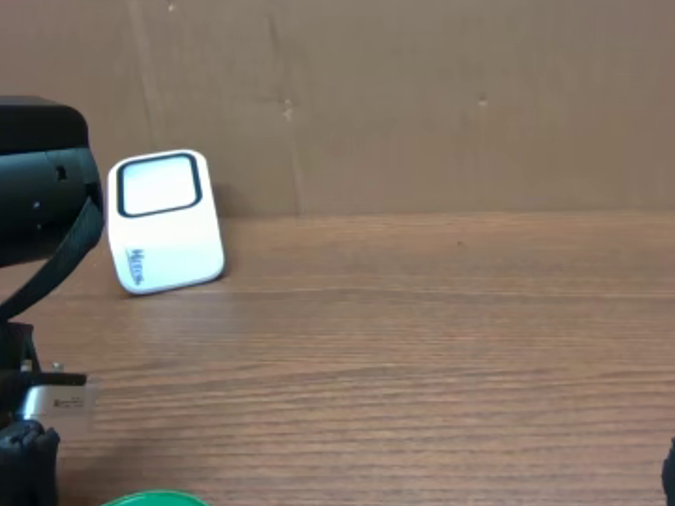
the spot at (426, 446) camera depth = 13.6 in
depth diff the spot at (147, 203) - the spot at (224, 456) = 7.2 in
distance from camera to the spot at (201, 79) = 24.3 in
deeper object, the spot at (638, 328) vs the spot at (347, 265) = the spot at (347, 265)
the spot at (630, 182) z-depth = 22.8 in
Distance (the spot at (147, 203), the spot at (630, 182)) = 18.0 in
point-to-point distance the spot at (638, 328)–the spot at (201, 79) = 18.2 in
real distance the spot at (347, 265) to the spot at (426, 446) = 9.0 in
